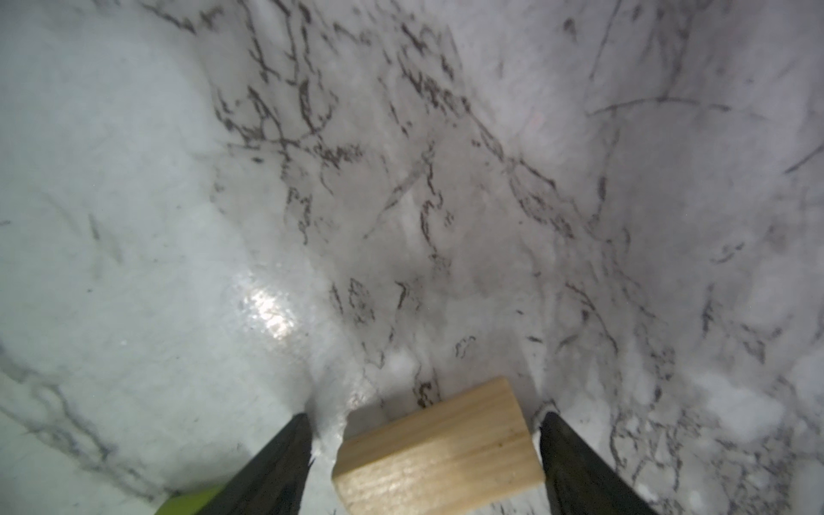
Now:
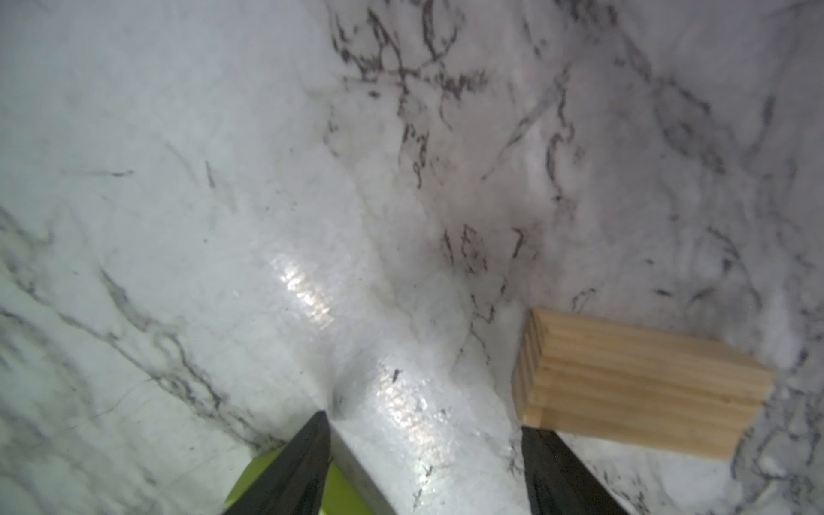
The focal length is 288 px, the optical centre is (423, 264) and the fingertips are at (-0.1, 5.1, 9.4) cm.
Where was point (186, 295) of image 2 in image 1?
[68, 344]
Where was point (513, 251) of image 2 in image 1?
[398, 302]
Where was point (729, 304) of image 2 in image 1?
[591, 349]
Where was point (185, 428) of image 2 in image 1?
[68, 483]
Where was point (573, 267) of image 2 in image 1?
[453, 317]
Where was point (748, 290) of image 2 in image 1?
[605, 337]
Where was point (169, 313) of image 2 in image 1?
[49, 363]
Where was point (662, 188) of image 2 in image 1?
[523, 249]
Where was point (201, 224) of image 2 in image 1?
[84, 274]
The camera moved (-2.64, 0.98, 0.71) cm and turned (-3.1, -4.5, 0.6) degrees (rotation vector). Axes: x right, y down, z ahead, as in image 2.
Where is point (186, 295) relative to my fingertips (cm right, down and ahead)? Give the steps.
Same point in image 1: (68, 344)
Lens distortion: small
Without the rotation = (68, 344) rotated by (3.1, 4.5, -0.6) degrees = (125, 325)
Parallax in x = 125 - 186 = -61 px
Pixels from centre = 125 - 423 = -298 px
Depth = (focal length · move right - pixels from centre · move ahead) / parallax = (288 · (-2.64) - (-298) · 0.71) / (-61) = (-760.32 - (-211.58)) / (-61) = -548.74 / (-61) = 9.0 cm
Right of the camera = (x - centre x) · depth / focal length = (186 - 423) · 9.0 / 288 = -7.4 cm
Down from the camera = (y - centre y) · depth / focal length = (295 - 264) · 9.0 / 288 = 1.0 cm
From the fingertips = (right, down, depth) - fingertips = (-7.4, 1.0, 9.0) - (-0.1, 5.1, 9.4) = (-7.3, -4.1, -0.4) cm
If I closed now, would that point be between the fingertips? no
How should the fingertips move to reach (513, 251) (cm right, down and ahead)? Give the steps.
Same point in image 1: (398, 302)
Lens distortion: small
Without the rotation = (398, 302) rotated by (3.1, 4.5, -0.6) degrees = (421, 286)
Parallax in x = 421 - 513 = -92 px
Pixels from centre = 421 - 423 = -2 px
Depth = (focal length · move right - pixels from centre · move ahead) / parallax = (288 · (-2.64) - (-2) · 0.71) / (-92) = (-760.32 - (-1.42)) / (-92) = -758.9 / (-92) = 8.2 cm
Right of the camera = (x - centre x) · depth / focal length = (513 - 423) · 8.2 / 288 = 2.6 cm
Down from the camera = (y - centre y) · depth / focal length = (251 - 264) · 8.2 / 288 = -0.4 cm
From the fingertips = (right, down, depth) - fingertips = (2.6, -0.4, 8.2) - (-0.1, 5.1, 9.4) = (2.7, -5.5, -1.2) cm
If I closed now, would that point be between the fingertips? no
